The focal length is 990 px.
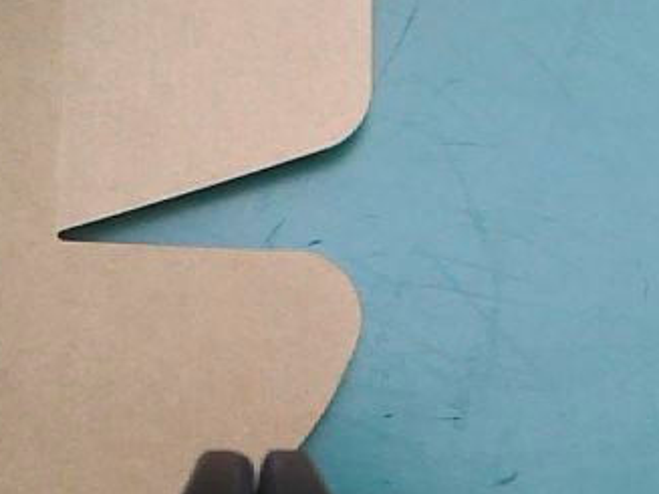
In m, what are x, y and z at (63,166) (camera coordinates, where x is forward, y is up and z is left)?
(0.319, 0.026, 0.087)

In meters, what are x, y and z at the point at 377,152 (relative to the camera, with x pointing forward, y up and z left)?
(0.323, 0.031, -0.015)

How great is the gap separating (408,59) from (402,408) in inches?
4.45

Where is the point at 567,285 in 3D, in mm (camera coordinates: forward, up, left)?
(317, -12, -73)

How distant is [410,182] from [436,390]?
66 millimetres

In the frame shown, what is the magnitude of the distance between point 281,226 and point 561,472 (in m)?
0.113

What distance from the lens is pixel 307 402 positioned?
12.03 inches

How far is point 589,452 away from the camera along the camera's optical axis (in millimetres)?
307

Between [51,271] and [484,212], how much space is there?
0.456 feet

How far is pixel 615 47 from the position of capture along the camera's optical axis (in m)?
0.333

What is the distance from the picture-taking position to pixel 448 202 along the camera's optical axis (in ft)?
1.053

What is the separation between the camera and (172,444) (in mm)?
302

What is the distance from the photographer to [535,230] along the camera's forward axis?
12.59 inches

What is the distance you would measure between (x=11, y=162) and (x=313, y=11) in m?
0.111

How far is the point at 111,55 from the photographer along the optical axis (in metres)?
0.327

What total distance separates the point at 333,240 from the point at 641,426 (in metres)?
0.108

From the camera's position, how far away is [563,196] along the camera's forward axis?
322mm

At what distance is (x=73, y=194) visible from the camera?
317 millimetres
